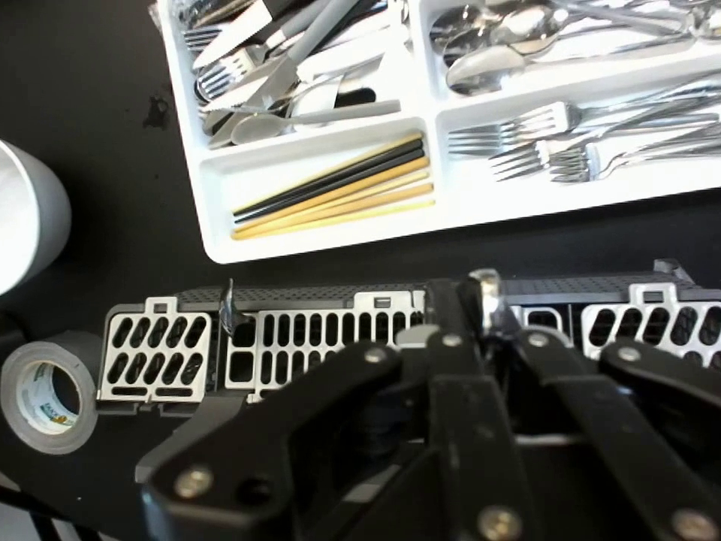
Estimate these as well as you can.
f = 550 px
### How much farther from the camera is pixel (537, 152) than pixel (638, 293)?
110 mm

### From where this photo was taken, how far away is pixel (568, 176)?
461 mm

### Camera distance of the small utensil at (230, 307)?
379 mm

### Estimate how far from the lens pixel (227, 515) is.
83 mm

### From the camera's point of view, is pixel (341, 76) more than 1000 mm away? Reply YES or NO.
NO

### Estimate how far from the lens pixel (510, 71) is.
455 mm

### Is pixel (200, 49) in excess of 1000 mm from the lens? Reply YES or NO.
NO

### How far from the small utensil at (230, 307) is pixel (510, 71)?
296 mm

